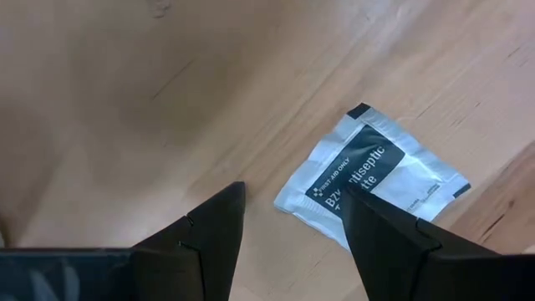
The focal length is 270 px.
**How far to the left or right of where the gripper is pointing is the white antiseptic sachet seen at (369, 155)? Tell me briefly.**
0.9 in to the right, more or less.

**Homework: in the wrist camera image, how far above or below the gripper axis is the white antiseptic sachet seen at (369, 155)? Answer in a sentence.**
Moving 1.0 in up aligns it.

